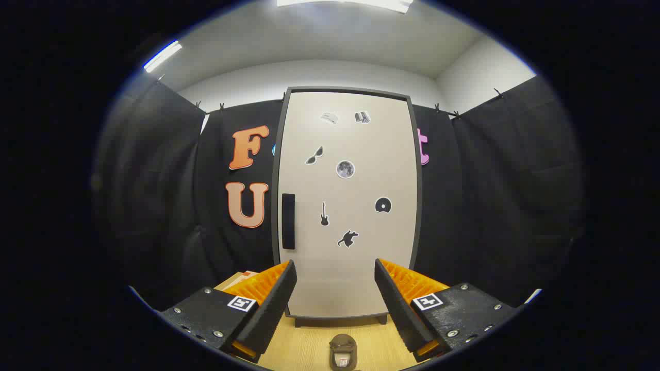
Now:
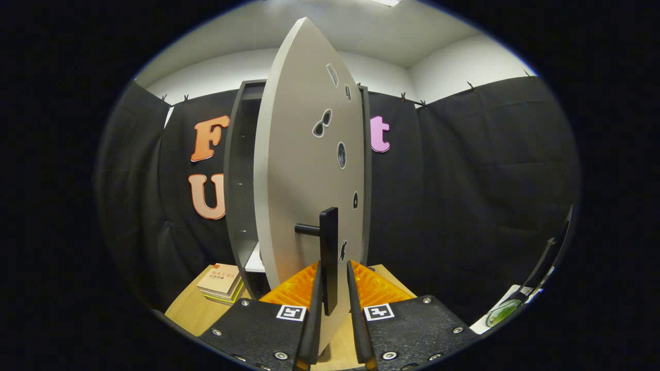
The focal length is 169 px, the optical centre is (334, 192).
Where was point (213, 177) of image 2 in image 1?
[252, 186]
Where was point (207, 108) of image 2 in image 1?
[243, 118]
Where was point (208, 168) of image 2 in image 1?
[247, 177]
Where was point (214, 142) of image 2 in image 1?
[254, 151]
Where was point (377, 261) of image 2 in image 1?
hidden
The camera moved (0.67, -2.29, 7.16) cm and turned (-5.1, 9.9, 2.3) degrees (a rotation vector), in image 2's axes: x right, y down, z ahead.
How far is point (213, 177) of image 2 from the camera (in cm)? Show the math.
Same point in image 1: (252, 186)
Lens distortion: too large to triangulate
Depth by eye ≈ 73.9 cm
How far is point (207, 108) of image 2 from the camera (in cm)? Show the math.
Same point in image 1: (243, 118)
Lens distortion: too large to triangulate
Depth by eye ≈ 67.8 cm
